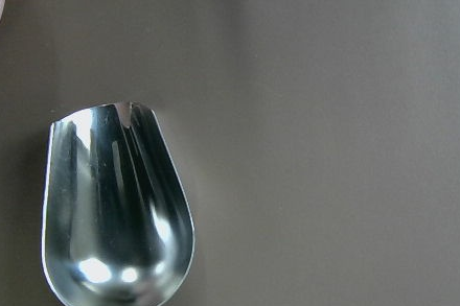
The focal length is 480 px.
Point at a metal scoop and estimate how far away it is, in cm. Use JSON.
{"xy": [117, 222], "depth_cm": 32.3}
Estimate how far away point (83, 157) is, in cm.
32.6
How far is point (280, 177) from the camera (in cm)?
35.7
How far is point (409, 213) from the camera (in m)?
0.365
